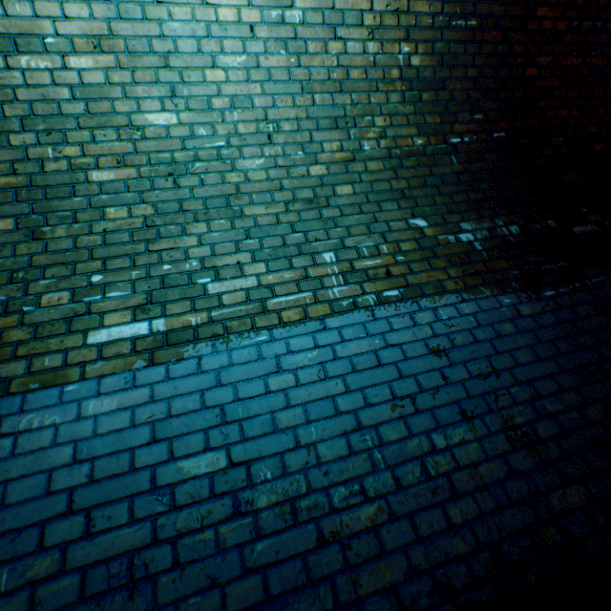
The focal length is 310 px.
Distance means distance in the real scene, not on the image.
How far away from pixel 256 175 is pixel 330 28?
1280 millimetres

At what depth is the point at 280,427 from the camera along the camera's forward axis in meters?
1.44

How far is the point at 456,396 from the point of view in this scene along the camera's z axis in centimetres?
161

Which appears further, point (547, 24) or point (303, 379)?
point (547, 24)

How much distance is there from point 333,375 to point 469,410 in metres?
0.72

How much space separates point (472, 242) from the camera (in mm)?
2240

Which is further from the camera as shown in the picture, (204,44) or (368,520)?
(204,44)

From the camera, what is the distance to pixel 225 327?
5.56 feet

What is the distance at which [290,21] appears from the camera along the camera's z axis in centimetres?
223

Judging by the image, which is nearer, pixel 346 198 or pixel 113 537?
pixel 113 537

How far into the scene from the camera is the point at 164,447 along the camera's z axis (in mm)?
1354

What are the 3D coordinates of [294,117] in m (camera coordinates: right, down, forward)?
(-0.08, -1.42, 2.31)

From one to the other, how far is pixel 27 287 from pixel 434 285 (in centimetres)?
240

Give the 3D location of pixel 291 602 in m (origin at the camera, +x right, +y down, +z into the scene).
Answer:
(-0.05, 1.08, 1.11)

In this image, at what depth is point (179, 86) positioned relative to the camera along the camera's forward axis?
2.12 metres

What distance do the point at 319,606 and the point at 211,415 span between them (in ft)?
2.72

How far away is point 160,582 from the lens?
1.11m

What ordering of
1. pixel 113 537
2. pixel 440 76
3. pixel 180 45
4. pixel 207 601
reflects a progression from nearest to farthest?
pixel 207 601, pixel 113 537, pixel 180 45, pixel 440 76

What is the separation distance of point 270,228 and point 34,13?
1.91 meters

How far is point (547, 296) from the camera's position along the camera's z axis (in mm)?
2045

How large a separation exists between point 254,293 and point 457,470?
4.50 feet

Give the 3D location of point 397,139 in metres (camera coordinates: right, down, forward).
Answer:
(0.75, -1.35, 2.49)

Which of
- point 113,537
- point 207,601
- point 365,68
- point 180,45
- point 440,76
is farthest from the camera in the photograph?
point 440,76
